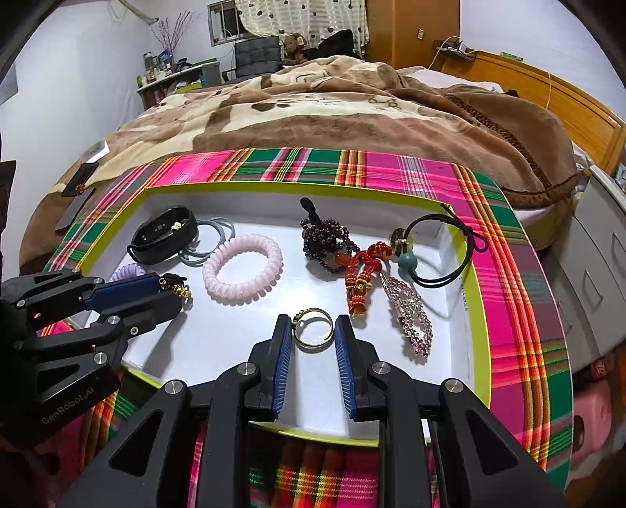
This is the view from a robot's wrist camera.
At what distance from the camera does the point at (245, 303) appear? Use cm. 14.5 cm.
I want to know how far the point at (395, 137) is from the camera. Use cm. 44.1 cm.
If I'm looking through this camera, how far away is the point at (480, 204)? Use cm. 20.7 cm.
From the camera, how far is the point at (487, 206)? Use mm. 203 mm.
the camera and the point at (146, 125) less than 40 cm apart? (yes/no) No.
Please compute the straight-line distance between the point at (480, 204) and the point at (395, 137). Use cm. 31.0 cm.
